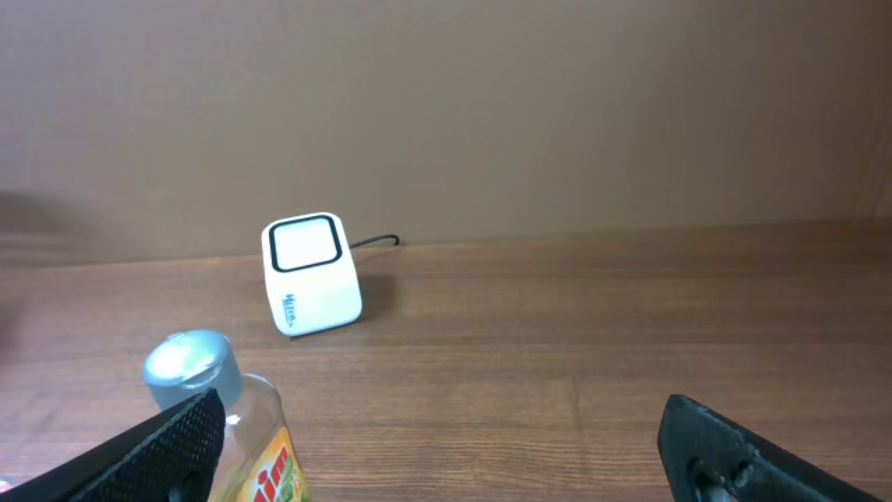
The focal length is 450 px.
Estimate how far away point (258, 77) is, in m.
0.552
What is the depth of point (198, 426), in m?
0.085
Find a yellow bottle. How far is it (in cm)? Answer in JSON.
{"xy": [190, 363], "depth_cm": 16.8}
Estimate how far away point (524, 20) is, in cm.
49.9
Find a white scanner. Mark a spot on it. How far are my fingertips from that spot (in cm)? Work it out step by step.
Where the fingertips would meet: pixel (440, 416), depth ~ 9.5 cm
White scanner: pixel (314, 294), depth ~ 44.9 cm
Ahead = object depth - fingertip depth = 44.9 - 9.5 = 35.4 cm
Right of the fingertips ~ -12.6 cm
Down from the fingertips ~ 1.0 cm
Straight-line distance = sqrt(ahead**2 + right**2 + down**2) = sqrt(35.4**2 + (-12.6)**2 + 1.0**2) = 37.6 cm
